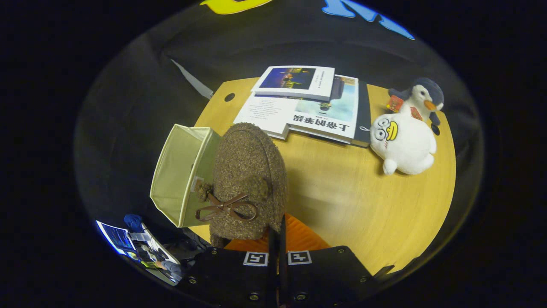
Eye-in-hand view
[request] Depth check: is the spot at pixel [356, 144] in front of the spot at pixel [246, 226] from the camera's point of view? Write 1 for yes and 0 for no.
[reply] 0
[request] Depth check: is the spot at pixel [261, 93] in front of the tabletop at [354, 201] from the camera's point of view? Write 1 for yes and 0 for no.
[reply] 0
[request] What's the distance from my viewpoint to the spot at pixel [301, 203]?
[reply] Measured from the camera, the spot at pixel [301, 203] is 34.5 cm away.
